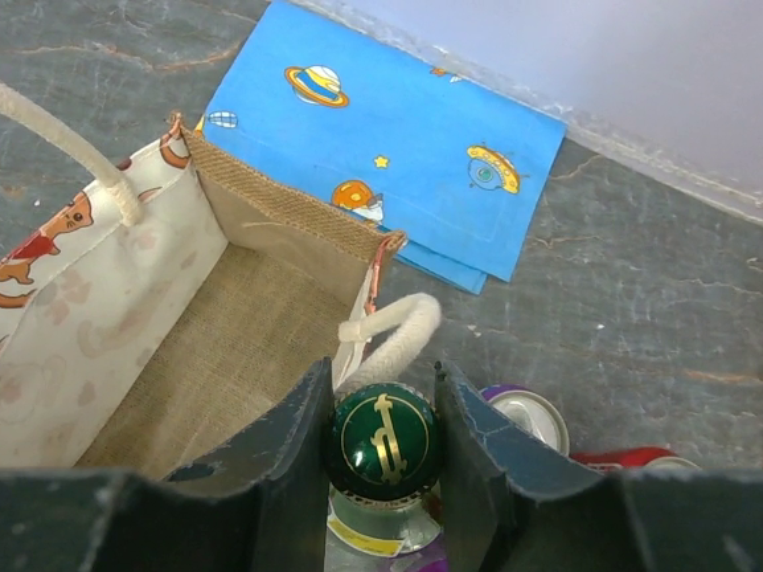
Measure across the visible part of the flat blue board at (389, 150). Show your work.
True size ≈ 28.4 cm
Opposite edges: (225, 78), (533, 214)
Size in the image = √((533 − 225)² + (214 − 78)²) = 337 px
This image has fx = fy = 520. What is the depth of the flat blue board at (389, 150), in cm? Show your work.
Distance = focal length × true size / size in the image = 520 × 28.4 / 337 = 43.8 cm
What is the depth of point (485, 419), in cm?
9.9
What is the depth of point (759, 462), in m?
0.412
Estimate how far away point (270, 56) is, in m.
0.441
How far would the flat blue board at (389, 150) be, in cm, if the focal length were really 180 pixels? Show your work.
Distance = focal length × true size / size in the image = 180 × 28.4 / 337 = 15.2 cm
